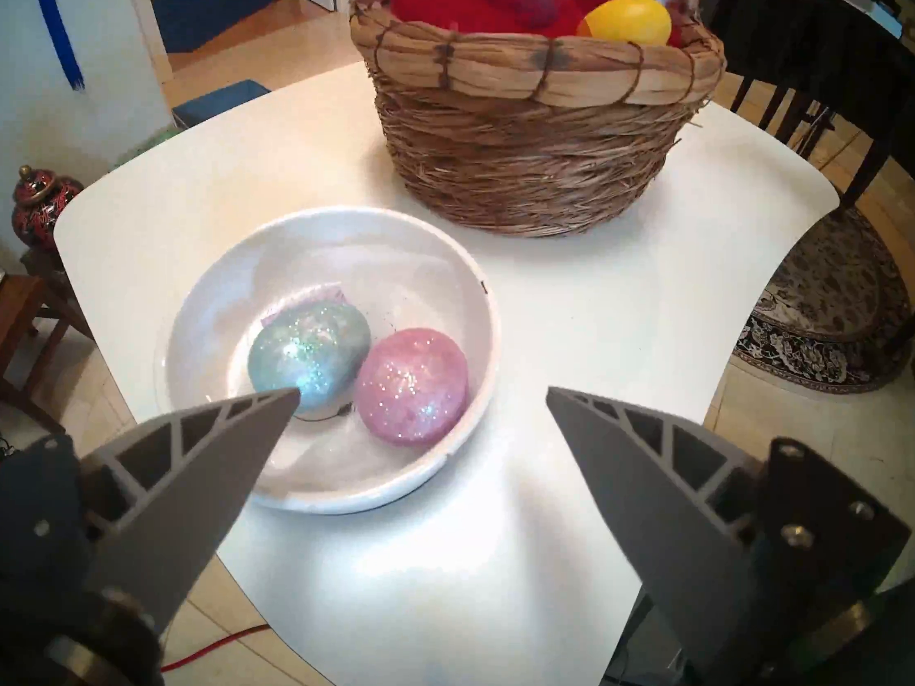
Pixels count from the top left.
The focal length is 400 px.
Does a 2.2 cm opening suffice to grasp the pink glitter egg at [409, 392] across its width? no
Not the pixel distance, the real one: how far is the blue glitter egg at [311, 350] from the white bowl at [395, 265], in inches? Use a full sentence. As the crow flies, the blue glitter egg at [311, 350] to the white bowl at [395, 265] is 2.9 in.
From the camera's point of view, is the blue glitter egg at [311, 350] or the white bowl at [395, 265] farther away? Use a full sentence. Between the blue glitter egg at [311, 350] and the white bowl at [395, 265], the one that lies farther from the camera is the white bowl.
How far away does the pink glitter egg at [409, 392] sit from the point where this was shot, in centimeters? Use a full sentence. From the viewpoint of this photo, the pink glitter egg at [409, 392] is 13.4 cm away.
